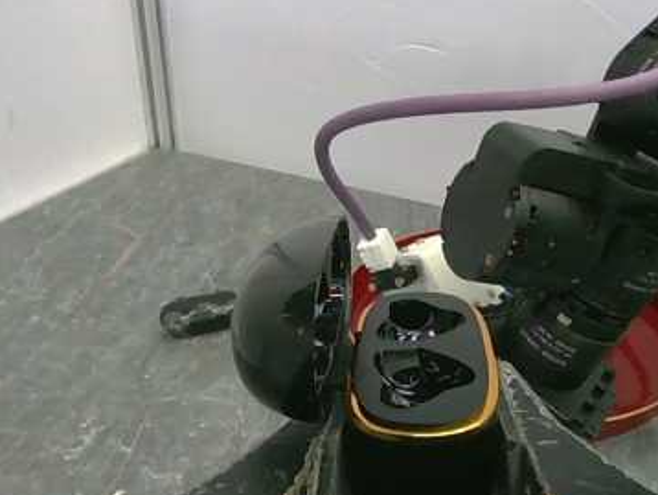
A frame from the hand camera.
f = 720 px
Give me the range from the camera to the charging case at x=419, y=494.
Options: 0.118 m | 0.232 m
0.118 m
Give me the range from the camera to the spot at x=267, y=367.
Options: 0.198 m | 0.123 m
0.123 m
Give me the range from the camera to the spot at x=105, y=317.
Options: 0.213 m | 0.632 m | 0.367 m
0.632 m
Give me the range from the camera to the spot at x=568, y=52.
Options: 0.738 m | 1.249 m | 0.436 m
0.738 m
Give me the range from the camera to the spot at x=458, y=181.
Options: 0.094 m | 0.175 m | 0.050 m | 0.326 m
0.326 m
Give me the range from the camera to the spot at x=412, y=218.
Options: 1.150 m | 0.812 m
0.812 m
